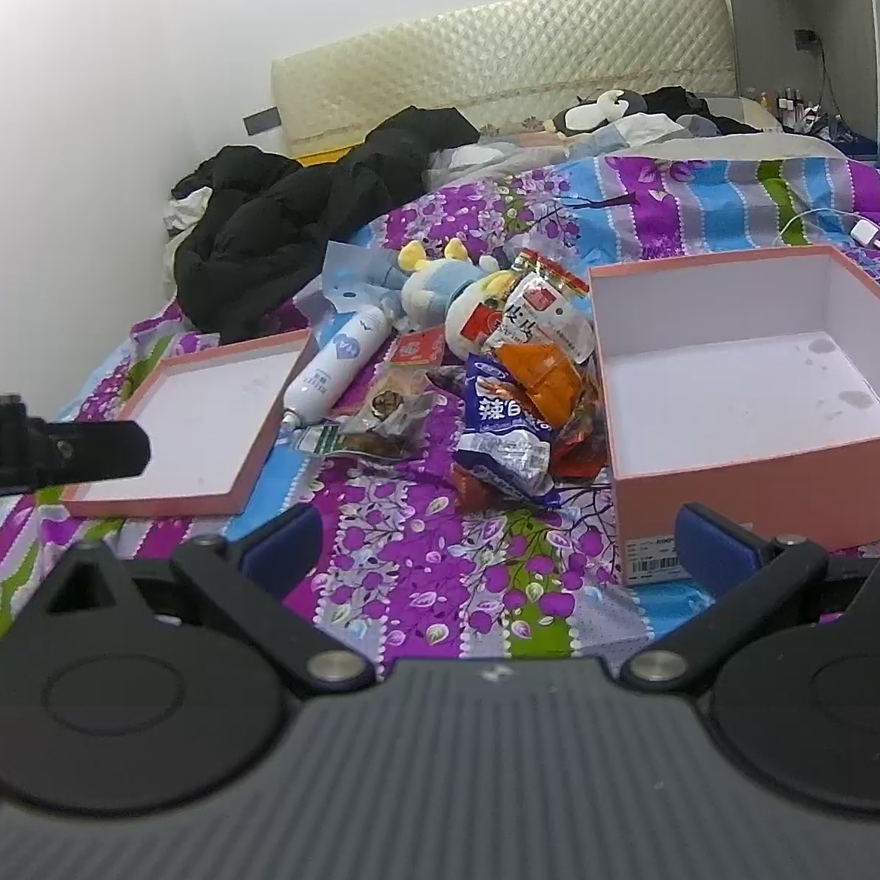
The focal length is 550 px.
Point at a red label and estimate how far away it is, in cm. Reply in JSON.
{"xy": [539, 294], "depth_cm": 61.7}
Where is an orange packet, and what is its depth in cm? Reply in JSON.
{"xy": [543, 378], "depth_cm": 54.1}
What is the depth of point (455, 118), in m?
1.322
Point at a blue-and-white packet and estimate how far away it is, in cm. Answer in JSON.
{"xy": [506, 437], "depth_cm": 50.2}
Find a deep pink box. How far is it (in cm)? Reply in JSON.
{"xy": [787, 393], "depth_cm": 54.6}
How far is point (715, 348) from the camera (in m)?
0.639
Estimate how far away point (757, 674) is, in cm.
5.0
